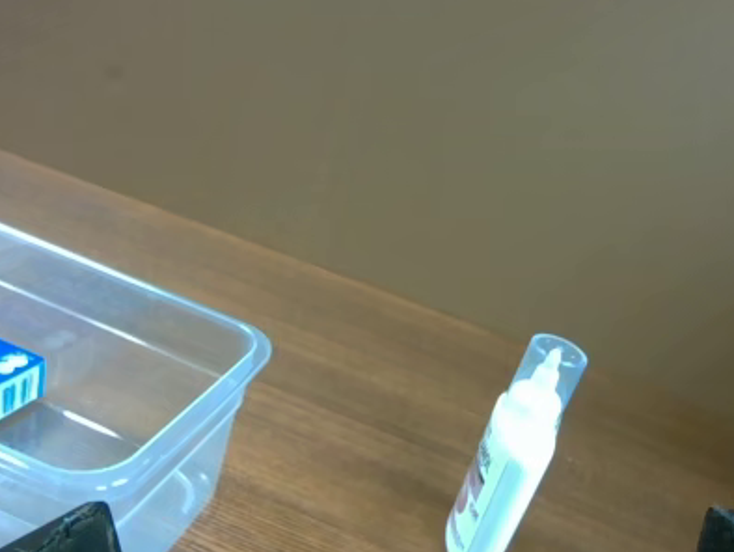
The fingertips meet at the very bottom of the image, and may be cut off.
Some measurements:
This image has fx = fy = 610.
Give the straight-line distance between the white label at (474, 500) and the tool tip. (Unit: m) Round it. 0.24 m
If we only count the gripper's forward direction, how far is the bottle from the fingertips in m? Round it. 0.17 m
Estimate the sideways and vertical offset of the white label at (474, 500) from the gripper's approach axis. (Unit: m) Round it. 0.03 m to the right, 0.15 m down
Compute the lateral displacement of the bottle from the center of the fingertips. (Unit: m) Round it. 0.04 m to the right
